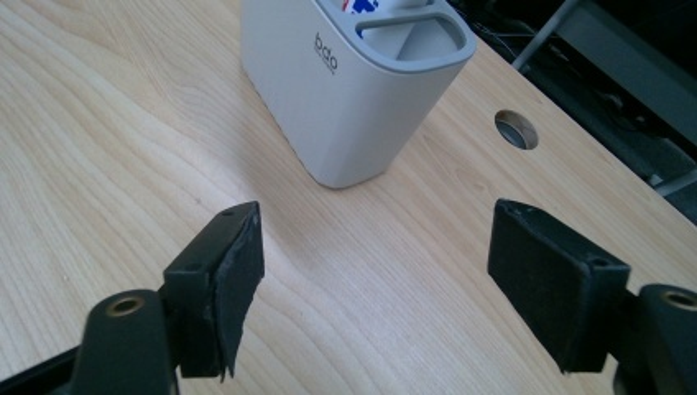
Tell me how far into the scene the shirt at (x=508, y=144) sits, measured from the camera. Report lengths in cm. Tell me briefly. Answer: I'd need a view that shows the shirt, and this one doesn't.
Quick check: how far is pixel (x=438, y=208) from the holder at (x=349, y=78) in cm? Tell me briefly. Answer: Close to 14.0 cm.
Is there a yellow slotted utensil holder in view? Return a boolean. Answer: False
